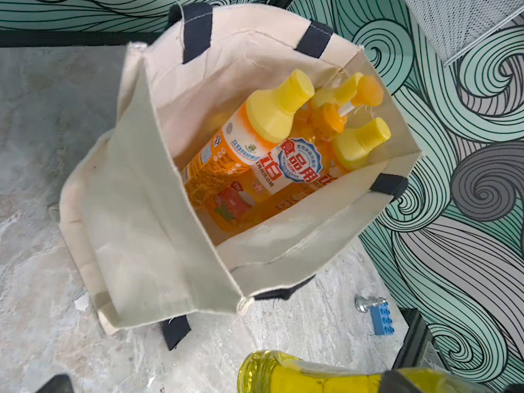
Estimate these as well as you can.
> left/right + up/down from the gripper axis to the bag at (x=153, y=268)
The alignment correction needed for the bag at (x=153, y=268) in the gripper frame is 0.054 meters to the left and 0.055 meters down.
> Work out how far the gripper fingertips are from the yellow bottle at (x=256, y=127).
The distance separating the yellow bottle at (x=256, y=127) from the fingertips is 0.248 meters.
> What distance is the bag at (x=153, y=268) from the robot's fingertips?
The distance from the fingertips to the bag is 0.149 meters.
